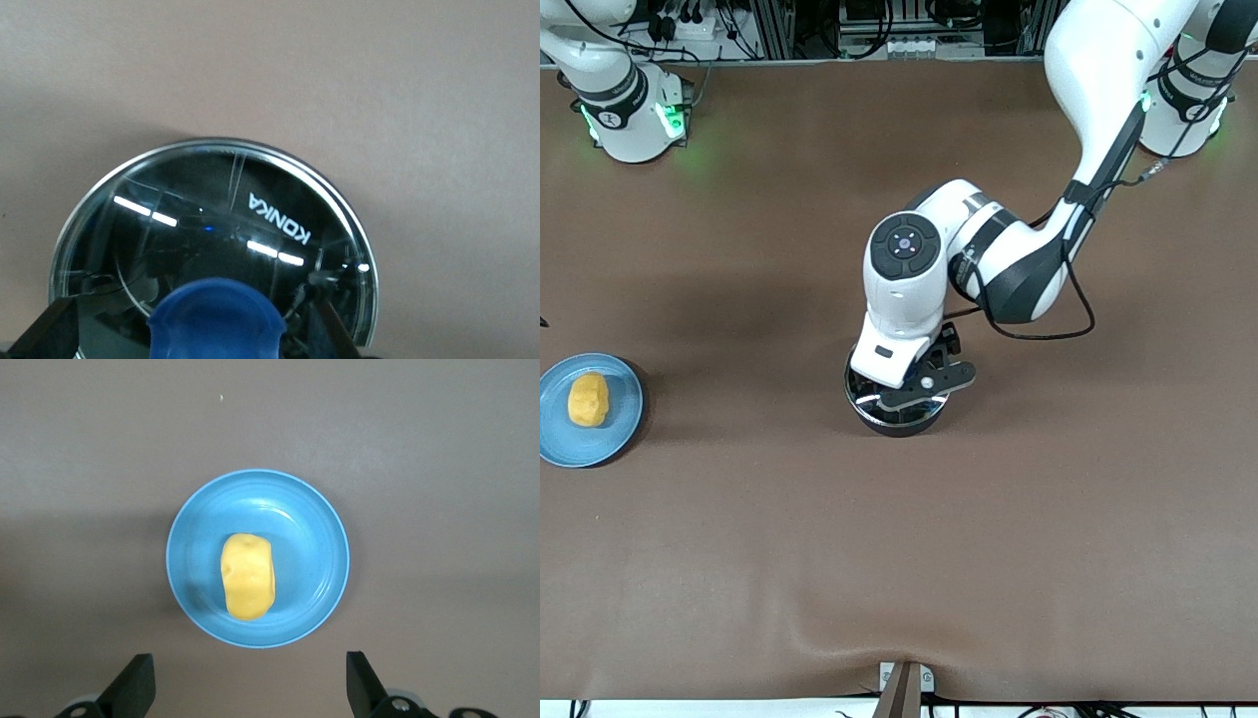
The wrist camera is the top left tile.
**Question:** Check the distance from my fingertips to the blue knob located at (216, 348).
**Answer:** about 0.013m

